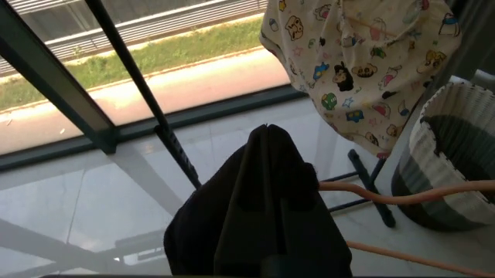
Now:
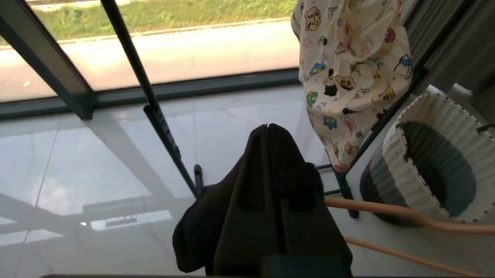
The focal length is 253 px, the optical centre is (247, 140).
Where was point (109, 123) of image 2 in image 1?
[131, 155]
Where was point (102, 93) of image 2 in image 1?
[123, 126]
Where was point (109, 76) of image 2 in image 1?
[129, 111]
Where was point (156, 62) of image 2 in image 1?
[174, 94]
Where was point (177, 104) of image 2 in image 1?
[194, 129]
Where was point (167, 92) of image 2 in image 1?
[183, 118]
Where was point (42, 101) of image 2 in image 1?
[70, 141]
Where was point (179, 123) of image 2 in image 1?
[197, 148]
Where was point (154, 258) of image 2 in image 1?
out of view
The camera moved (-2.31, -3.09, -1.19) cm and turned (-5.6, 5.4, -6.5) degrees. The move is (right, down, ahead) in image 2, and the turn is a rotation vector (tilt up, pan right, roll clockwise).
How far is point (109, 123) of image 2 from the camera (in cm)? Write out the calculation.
Same point in image 1: (131, 155)
Lens distortion: small
Without the rotation = (131, 155) rotated by (5.6, -5.4, 6.5) degrees = (101, 115)
Disparity in x = 101 - 109 = -8 px, too small to triangulate
Depth: about 111.0 cm
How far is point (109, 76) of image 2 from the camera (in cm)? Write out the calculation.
Same point in image 1: (129, 111)
Lens distortion: small
Without the rotation = (129, 111) rotated by (5.6, -5.4, 6.5) degrees = (102, 68)
Disparity in y = 68 - 76 = -8 px, too small to triangulate
Depth: about 116.7 cm
